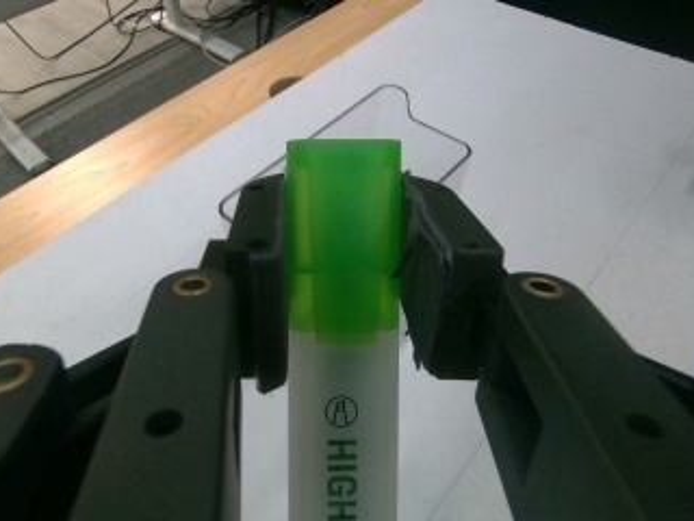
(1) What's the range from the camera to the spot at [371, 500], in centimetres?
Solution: 9.2 centimetres
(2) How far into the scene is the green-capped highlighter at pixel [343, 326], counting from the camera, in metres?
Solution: 0.089 metres
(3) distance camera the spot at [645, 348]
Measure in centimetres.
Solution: 28.3 centimetres
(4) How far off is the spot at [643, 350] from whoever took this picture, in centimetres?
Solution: 28.2 centimetres
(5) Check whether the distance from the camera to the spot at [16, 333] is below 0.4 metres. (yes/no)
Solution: Yes
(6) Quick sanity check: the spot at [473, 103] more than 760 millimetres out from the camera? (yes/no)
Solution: No
